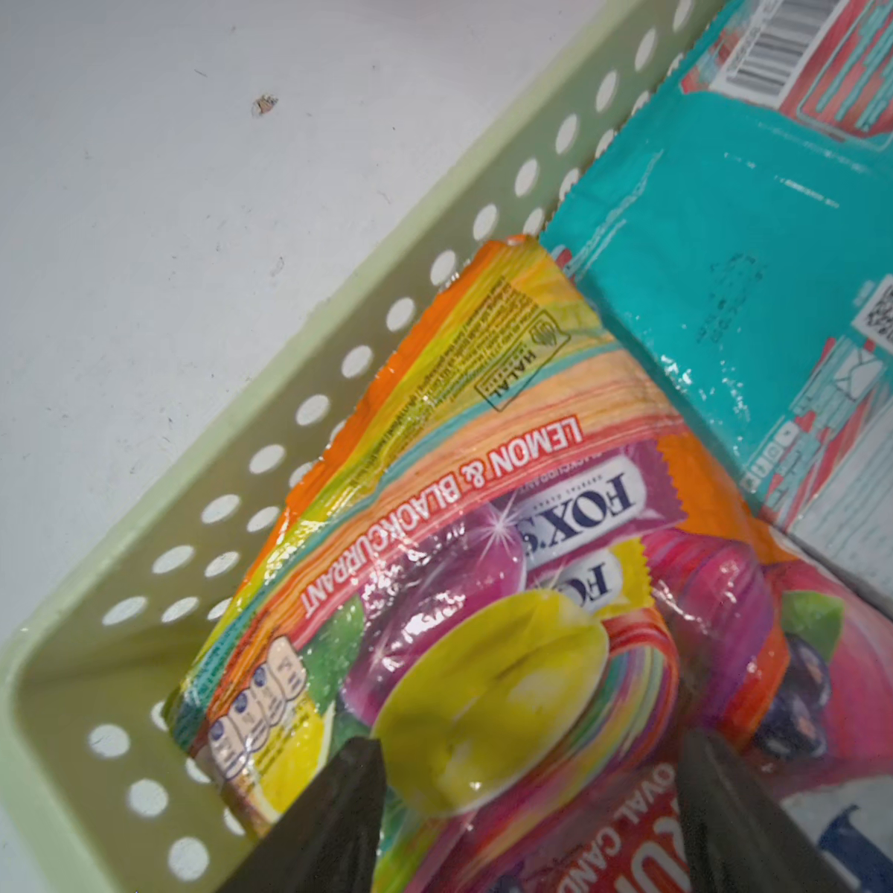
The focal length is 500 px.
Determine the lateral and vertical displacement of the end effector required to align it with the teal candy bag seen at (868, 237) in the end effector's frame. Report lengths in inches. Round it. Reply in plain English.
To line the gripper up with the teal candy bag seen at (868, 237) in its own frame, it should move 3 inches right and 3 inches up.
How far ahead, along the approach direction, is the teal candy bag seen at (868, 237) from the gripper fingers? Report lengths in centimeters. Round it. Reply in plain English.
In the pointing direction, the distance still to close between the jaws and the teal candy bag seen at (868, 237) is 6 centimeters.
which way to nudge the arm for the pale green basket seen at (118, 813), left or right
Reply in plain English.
Relative to the gripper, the pale green basket seen at (118, 813) is on the left.
